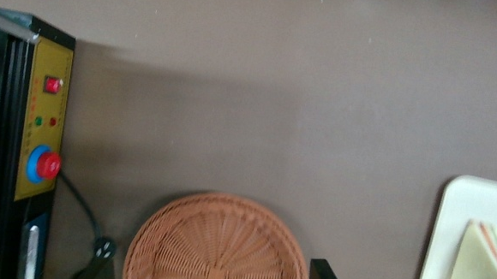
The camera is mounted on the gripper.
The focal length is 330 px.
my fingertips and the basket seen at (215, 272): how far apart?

The basket is 42.2 centimeters away.

